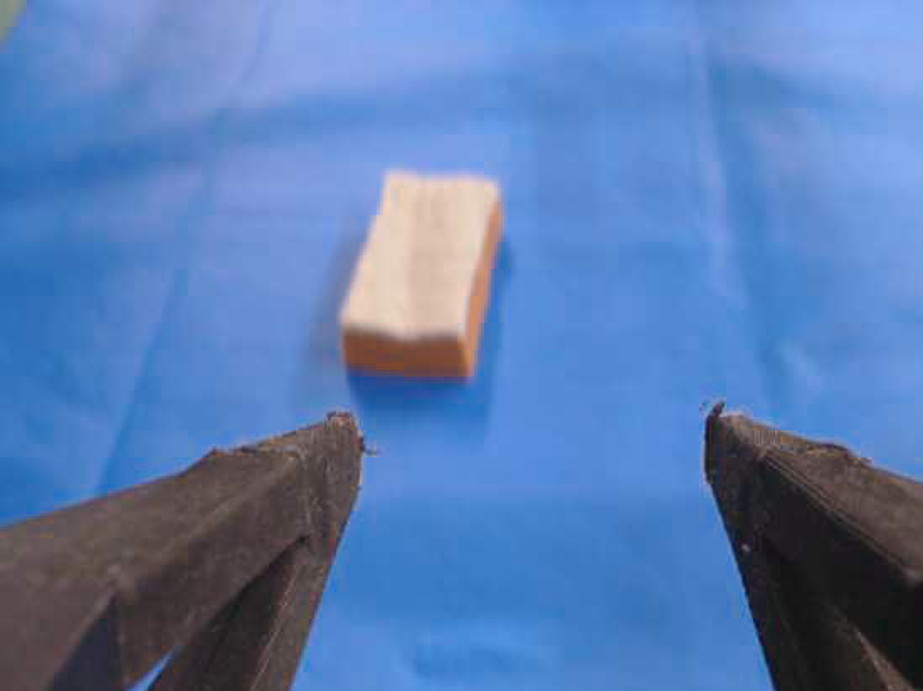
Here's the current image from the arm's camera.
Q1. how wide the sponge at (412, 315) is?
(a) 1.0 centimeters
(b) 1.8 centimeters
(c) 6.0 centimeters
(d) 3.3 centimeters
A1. c

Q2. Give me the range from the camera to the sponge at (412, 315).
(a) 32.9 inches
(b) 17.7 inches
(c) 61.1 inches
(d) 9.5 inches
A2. b

